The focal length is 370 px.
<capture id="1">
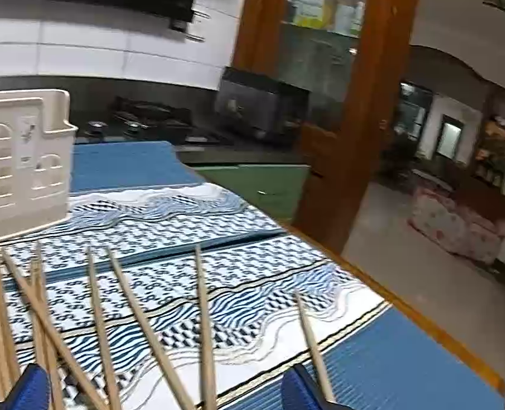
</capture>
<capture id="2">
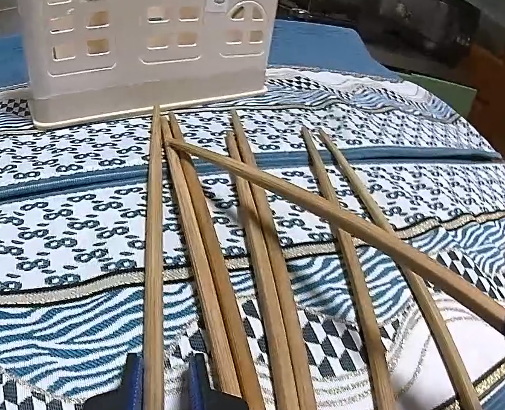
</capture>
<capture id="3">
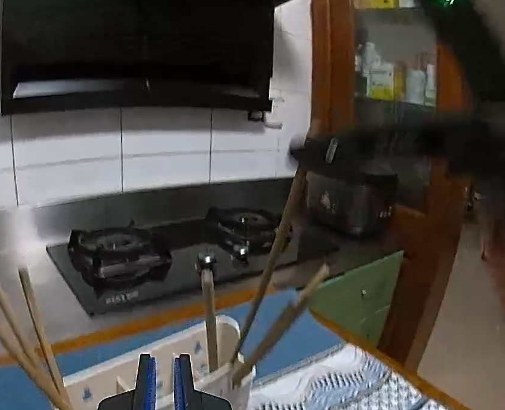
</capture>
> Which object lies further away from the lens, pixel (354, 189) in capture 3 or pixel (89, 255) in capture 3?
pixel (354, 189) in capture 3
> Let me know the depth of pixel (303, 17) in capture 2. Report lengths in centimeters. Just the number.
78.7
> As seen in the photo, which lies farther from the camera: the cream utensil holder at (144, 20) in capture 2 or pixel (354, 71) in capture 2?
pixel (354, 71) in capture 2
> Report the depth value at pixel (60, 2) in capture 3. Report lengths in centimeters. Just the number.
77.9
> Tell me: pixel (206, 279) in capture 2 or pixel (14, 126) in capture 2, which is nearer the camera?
pixel (206, 279) in capture 2
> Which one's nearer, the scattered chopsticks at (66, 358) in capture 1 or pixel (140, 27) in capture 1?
scattered chopsticks at (66, 358) in capture 1
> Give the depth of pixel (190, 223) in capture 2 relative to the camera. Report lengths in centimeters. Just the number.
16.9
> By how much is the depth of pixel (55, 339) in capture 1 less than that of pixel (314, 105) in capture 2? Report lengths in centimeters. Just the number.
10.8
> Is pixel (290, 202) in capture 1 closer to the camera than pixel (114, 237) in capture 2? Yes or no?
no
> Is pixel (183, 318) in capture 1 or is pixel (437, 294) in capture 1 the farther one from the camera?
pixel (437, 294) in capture 1
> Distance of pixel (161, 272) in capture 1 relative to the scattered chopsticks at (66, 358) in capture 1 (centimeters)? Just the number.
15.2
